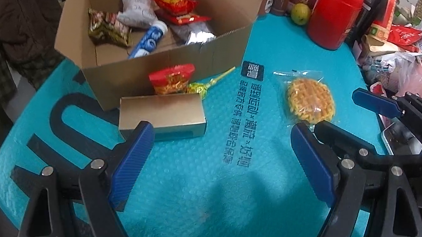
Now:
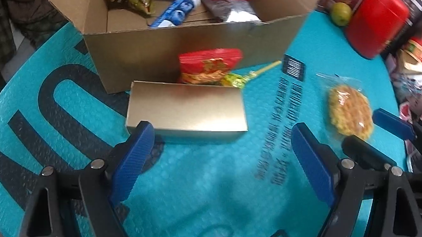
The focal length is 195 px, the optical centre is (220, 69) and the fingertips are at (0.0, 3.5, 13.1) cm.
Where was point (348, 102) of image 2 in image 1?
[303, 92]
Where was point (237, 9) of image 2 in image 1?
[195, 31]
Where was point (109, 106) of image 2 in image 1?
[106, 120]
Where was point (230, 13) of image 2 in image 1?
[190, 36]
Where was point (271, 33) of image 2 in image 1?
[220, 47]
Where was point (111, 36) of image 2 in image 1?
[102, 68]
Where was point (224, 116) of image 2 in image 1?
[188, 115]
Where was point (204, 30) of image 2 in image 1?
[167, 54]
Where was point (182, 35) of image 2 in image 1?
[152, 60]
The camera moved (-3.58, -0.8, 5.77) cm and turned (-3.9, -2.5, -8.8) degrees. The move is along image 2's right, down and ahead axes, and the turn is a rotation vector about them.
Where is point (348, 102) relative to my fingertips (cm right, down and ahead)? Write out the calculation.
Same point in image 1: (303, 92)
Lens distortion: too large to triangulate
Depth by eye ≈ 21.3 cm
Right of the camera ≈ 16.7 cm
Down from the camera ≈ 4.4 cm
Offset = (right, down, depth) - fingertips = (16.7, 4.4, 21.3) - (0.0, 3.5, 13.1) = (16.7, 0.9, 8.2) cm
Between the fingers? no
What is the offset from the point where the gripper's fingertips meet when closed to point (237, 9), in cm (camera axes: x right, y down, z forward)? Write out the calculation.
Same point in image 1: (195, 31)
Lens distortion: small
With the camera's turn undone = (195, 31) rotated by (3.9, 2.5, 8.8) degrees = (210, 14)
Disparity in x = 210 - 237 = -27 px
Pixels from centre = 210 - 220 = -10 px
Depth = (focal length · move right - pixels from centre · move ahead) / disparity = (195 · (-3.58) - (-10) · 5.77) / (-27) = (-698.1 - (-57.7)) / (-27) = -640.4 / (-27) = 23.7 cm
Right of the camera ≈ 2.1 cm
Down from the camera ≈ -7.7 cm
Offset = (right, down, depth) - fingertips = (2.1, -7.7, 23.7) - (0.0, 3.5, 13.1) = (2.1, -11.2, 10.6) cm
Between the fingers? no
